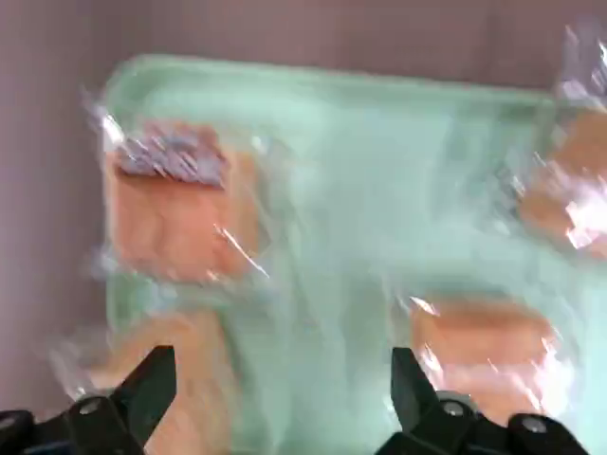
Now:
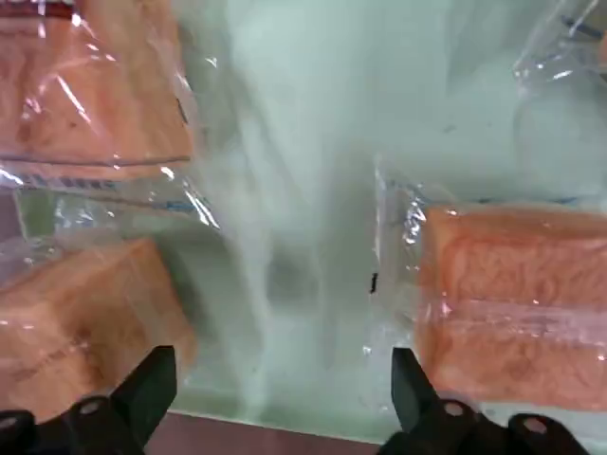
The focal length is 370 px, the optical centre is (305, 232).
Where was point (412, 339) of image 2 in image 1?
hidden
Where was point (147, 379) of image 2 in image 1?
on the gripper
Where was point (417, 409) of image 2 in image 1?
on the gripper
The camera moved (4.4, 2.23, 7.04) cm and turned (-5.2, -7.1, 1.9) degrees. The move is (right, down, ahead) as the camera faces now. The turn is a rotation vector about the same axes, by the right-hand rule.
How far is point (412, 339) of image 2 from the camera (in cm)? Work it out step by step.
In image 1: hidden, so can't triangulate
Depth by eye ≈ 18.8 cm
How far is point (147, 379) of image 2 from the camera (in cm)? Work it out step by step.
In image 1: it moves with the camera, so can't triangulate
Depth by eye ≈ 11.6 cm
